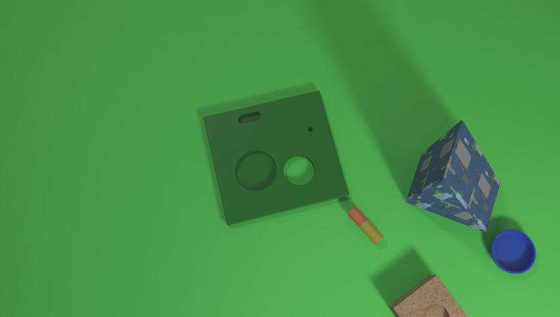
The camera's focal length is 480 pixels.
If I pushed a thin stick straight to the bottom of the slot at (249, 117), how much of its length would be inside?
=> roughly 0.6 cm
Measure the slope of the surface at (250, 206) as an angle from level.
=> roughly 0°
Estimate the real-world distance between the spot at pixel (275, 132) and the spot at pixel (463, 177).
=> roughly 22.8 cm
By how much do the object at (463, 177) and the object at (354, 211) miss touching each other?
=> roughly 5.1 cm
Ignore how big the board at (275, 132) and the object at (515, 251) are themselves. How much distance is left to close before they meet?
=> roughly 17.7 cm
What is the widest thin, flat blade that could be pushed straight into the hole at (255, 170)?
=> roughly 5.2 cm
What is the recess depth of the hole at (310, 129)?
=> roughly 0.6 cm
